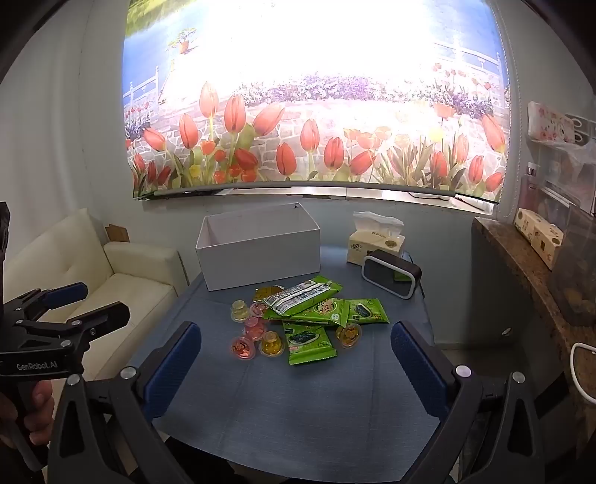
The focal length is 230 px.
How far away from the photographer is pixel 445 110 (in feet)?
1.465

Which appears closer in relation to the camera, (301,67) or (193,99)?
(301,67)

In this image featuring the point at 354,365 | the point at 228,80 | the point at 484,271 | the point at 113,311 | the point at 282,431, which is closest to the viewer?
the point at 113,311

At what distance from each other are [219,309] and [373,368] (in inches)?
13.29

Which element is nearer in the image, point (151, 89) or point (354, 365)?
point (354, 365)

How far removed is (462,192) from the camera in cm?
55.8

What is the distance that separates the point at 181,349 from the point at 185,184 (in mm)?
810

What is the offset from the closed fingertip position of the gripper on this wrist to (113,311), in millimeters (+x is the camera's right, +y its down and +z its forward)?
(-122, 0, -15)

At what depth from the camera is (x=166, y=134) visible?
67.2 cm

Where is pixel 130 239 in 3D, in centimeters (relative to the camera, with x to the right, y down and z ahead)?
(-94.7, -10.0, 107.8)

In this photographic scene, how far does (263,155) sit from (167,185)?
0.421 meters

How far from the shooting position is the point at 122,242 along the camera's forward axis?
1.079 meters

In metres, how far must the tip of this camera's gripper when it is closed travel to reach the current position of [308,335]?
0.279

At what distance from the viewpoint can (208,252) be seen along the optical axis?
47.9 cm

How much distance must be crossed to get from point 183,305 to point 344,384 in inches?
15.48

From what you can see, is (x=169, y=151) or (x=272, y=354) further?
(x=169, y=151)

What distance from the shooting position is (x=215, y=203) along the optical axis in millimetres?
829

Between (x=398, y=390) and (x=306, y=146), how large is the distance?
638mm

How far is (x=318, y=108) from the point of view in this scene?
546 mm

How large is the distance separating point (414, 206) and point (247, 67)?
2.252ft

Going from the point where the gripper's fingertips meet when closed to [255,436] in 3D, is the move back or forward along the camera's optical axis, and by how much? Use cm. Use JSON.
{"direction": "forward", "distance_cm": 11.9}

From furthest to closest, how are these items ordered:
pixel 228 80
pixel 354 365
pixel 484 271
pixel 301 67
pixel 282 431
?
1. pixel 484 271
2. pixel 228 80
3. pixel 301 67
4. pixel 354 365
5. pixel 282 431

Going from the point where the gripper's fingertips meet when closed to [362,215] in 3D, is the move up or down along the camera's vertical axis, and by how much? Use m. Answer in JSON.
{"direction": "up", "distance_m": 0.140}

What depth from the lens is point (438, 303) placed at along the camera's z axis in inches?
31.66

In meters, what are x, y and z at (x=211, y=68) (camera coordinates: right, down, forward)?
(-0.268, -0.614, 0.520)

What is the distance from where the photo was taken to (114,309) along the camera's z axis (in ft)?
0.378

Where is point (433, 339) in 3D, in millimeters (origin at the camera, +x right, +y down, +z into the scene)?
(273, 161, 369)
